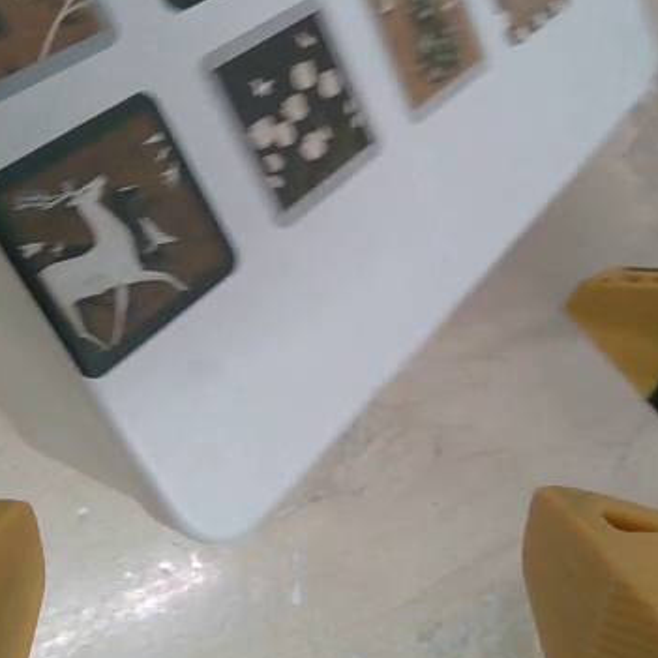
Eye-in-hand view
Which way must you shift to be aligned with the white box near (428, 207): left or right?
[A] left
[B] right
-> [B]
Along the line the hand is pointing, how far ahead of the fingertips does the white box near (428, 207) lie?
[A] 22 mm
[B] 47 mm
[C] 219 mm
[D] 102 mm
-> [D]
